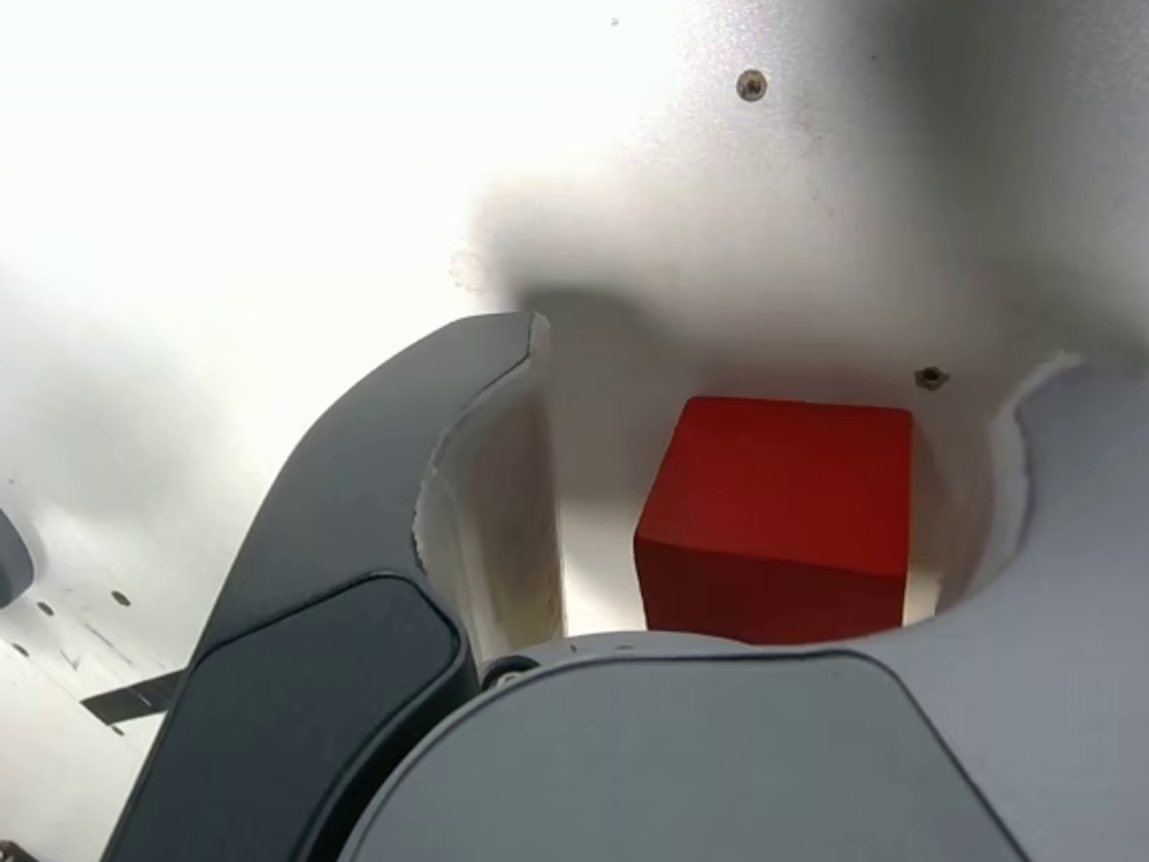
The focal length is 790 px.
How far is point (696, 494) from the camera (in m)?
0.130
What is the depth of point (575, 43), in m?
0.125
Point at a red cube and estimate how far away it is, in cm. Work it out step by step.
Location: (773, 535)
Endpoints: (643, 515), (909, 529)
Apparent size = sqrt((909 - 643)**2 + (529 - 515)**2) = 266 px
Physical size ~ 4.0 cm
Distance from the camera = focal length * physical size / apparent size = 790 * 4.0 / 266 = 11.9 cm
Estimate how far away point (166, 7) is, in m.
0.149
